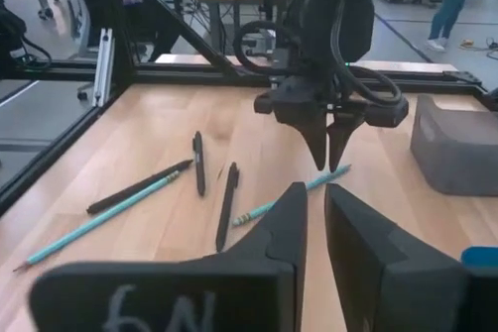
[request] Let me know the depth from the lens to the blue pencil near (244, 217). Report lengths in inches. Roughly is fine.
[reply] 14
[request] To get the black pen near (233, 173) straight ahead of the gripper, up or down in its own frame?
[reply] down
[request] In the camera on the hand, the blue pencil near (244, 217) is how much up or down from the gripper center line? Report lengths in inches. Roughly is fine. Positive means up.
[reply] -5
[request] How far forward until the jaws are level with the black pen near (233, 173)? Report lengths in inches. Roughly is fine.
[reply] 11
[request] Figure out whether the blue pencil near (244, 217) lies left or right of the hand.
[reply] left
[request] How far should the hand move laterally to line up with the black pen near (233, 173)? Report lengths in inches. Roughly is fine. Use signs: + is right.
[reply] -3
